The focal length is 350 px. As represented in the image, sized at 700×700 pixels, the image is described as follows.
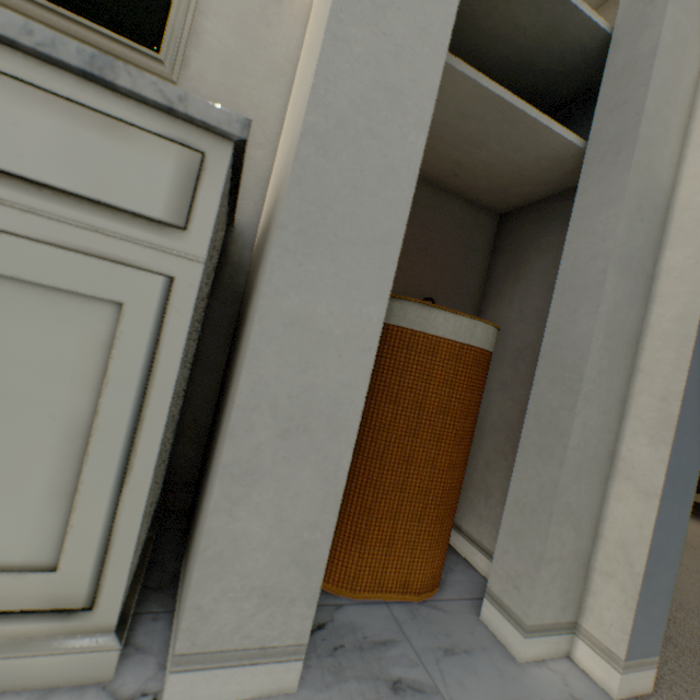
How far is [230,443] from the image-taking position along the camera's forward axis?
499 millimetres

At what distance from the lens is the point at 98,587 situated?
51cm

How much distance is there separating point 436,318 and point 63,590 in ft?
2.66

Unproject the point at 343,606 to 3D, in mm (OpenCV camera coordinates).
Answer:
(-13, 568, 775)

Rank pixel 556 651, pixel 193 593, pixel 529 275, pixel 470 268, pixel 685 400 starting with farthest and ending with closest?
pixel 470 268 → pixel 529 275 → pixel 556 651 → pixel 685 400 → pixel 193 593

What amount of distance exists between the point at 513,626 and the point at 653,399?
58cm

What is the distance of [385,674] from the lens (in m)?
0.63

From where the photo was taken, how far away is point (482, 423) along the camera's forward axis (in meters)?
1.17

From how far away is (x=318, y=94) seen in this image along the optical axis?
51 cm

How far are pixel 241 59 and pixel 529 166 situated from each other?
2.86 feet

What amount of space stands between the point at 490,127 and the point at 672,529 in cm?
100

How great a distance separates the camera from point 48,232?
0.46 metres

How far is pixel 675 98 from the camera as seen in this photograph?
79 cm

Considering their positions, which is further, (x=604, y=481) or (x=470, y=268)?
(x=470, y=268)

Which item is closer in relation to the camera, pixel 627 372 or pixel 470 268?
pixel 627 372

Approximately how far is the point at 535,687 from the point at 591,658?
0.17m

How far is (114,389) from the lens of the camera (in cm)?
50

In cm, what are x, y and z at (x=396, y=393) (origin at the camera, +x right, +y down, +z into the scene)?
(11, 10, 81)

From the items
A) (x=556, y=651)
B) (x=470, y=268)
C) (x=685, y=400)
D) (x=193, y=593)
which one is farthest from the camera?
(x=470, y=268)

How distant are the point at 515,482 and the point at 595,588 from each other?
0.26 meters

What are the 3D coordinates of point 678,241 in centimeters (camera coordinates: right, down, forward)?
(72, -24, 77)

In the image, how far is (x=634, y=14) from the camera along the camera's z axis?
82 cm

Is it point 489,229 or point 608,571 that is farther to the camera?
point 489,229
